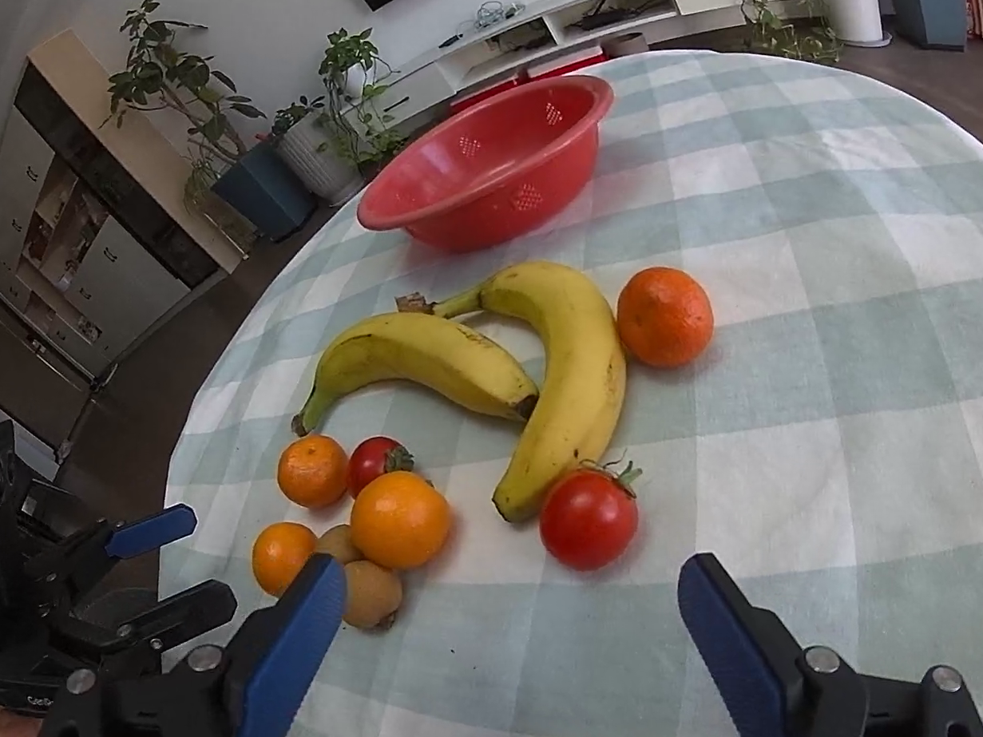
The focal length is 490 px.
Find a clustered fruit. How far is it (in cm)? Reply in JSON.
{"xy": [401, 521], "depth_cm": 17.2}
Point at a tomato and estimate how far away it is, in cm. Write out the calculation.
Location: (588, 519)
Edge pixels: (557, 559), (619, 479)
Size in the image = sqrt((619 - 557)**2 + (559 - 479)**2) = 101 px
True size ~ 3.1 cm
Depth = focal length * true size / size in the image = 490 * 3.1 / 101 = 15.0 cm
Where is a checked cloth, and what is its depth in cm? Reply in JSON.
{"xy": [868, 370], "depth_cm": 14.2}
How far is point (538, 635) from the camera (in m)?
0.152
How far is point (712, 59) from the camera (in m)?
0.346
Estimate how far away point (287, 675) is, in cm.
7.4
